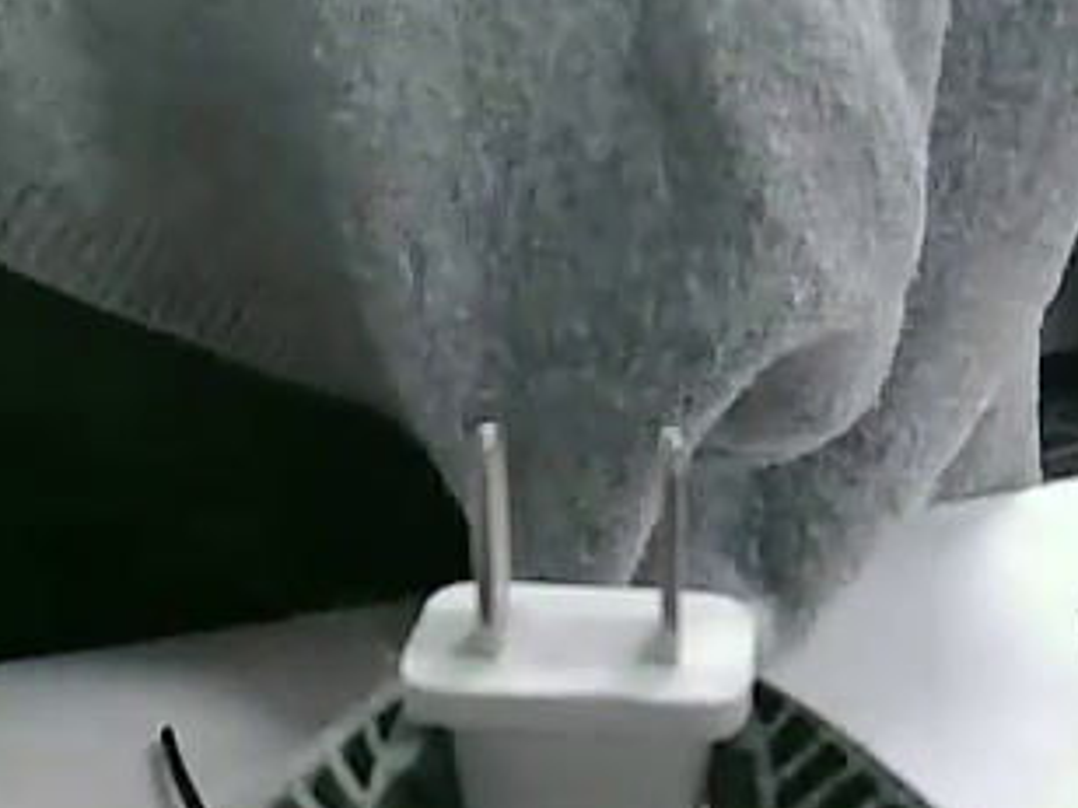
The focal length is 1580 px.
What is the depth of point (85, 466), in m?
0.447
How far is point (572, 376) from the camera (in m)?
0.371
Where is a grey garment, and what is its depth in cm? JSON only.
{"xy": [589, 117], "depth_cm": 37.4}
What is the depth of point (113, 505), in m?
0.451
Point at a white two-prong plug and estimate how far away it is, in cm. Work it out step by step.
Pixel: (582, 701)
Endpoints: (404, 672), (705, 775)
Size in the image = sqrt((705 - 404)^2 + (775 - 672)^2) = 318 px
Real size ≈ 2.4 cm
Depth = focal length * real size / size in the image = 1580 * 2.4 / 318 = 11.9 cm
